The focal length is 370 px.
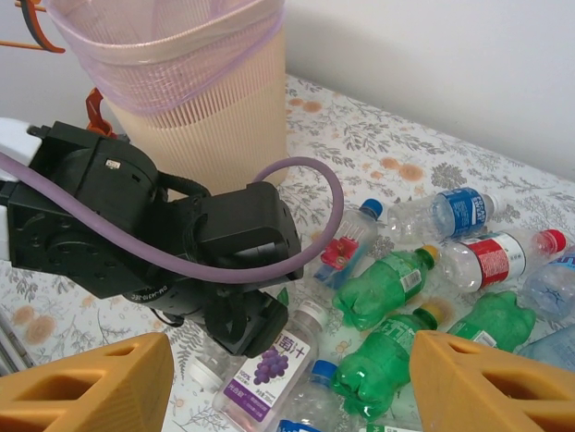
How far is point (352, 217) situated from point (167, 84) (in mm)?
284

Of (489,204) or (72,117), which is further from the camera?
(72,117)

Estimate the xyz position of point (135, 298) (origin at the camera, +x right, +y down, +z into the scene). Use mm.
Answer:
(-99, 54, 238)

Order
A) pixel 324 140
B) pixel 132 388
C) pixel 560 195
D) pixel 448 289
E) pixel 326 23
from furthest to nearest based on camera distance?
pixel 326 23 > pixel 324 140 > pixel 560 195 > pixel 448 289 > pixel 132 388

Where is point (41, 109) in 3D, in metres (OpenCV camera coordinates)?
(-0.443, -0.191, 0.652)

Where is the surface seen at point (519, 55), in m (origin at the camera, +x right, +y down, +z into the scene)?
(0.361, -0.249, 0.561)

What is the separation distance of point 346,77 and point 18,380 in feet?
2.745

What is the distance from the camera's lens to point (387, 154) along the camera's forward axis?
65.0cm

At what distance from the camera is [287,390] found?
1.253 ft

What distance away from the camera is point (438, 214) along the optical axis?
0.500m

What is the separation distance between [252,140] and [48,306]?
0.373 metres

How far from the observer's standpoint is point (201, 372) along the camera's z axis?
0.385 meters

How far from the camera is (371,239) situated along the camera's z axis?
0.490 m

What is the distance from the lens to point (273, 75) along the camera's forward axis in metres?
0.463

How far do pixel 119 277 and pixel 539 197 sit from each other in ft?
1.982

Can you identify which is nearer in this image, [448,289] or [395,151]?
[448,289]

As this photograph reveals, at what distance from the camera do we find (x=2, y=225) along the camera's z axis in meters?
0.176

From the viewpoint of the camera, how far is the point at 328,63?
32.35 inches

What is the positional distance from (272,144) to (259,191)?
319 millimetres

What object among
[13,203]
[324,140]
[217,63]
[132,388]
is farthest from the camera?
[324,140]

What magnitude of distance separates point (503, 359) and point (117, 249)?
0.183 meters

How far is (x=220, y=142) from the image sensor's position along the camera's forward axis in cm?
46.4

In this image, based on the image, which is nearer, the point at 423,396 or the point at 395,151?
the point at 423,396
